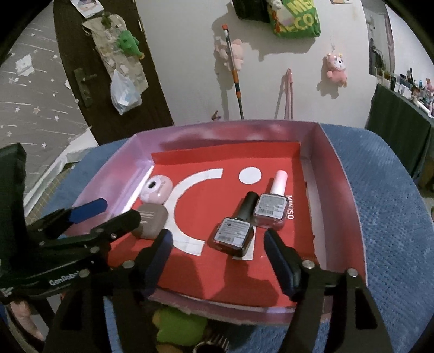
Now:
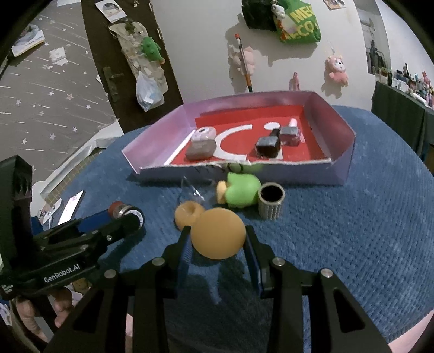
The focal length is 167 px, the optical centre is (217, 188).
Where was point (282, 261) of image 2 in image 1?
on the gripper
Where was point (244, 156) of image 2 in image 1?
[201, 243]
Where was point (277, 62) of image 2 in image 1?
[269, 57]
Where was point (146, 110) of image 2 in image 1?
[121, 113]
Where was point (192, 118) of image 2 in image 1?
[149, 152]
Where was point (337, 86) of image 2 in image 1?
[334, 86]
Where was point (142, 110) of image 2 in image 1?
[117, 113]
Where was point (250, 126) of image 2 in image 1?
[220, 173]
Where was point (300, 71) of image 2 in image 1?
[294, 67]
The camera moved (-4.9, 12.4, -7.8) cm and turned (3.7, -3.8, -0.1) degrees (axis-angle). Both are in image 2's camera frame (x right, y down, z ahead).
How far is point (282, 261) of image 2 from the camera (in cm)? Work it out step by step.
Match in image 1: it moves with the camera, so can't triangulate
Depth by eye ≈ 7.3 cm
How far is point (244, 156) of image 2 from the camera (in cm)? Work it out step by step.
Match in image 1: (201, 243)
Lens distortion: small
Corrected for the turn = (201, 243) rotated by (-3.7, 3.8, 0.1) degrees = (212, 255)
Shift in y = 255 − 156 = 99 px
Pixels from centre = 255 − 188 = 67 px
Depth = (focal length × move down − pixels from centre × move ahead) / shift = (167 × 12.4 − 67 × (-7.8)) / 99 = (2070.8 − (-522.6)) / 99 = 2593.4 / 99 = 26.2 cm
